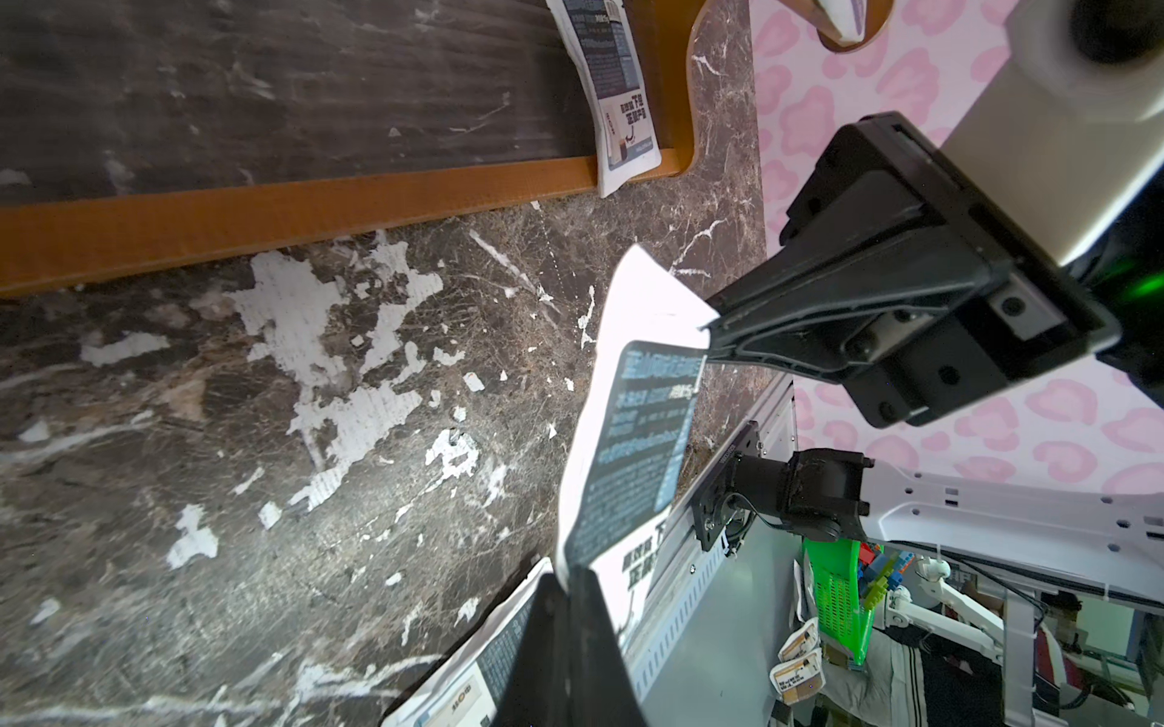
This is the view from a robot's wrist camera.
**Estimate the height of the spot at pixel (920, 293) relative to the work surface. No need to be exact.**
20 cm

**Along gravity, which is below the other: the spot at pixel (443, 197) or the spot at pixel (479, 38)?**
the spot at pixel (479, 38)

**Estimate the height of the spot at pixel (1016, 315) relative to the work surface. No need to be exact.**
22 cm

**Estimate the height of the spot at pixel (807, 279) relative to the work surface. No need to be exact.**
17 cm

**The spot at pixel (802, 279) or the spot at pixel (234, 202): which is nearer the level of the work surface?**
the spot at pixel (234, 202)

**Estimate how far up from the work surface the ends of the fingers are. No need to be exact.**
14 cm

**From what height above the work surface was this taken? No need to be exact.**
20 cm

